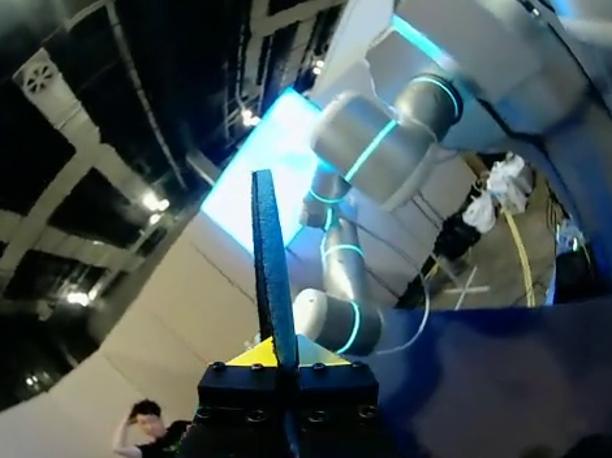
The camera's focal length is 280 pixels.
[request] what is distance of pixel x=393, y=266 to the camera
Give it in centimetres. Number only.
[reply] 235.3
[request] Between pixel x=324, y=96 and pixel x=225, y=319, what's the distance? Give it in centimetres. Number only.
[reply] 221.9
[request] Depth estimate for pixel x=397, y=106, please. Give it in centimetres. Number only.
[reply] 42.5
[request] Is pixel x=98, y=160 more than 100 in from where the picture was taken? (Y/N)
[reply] Y
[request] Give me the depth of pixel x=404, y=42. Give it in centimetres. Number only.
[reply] 41.6
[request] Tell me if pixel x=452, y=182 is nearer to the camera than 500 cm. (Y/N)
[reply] Y
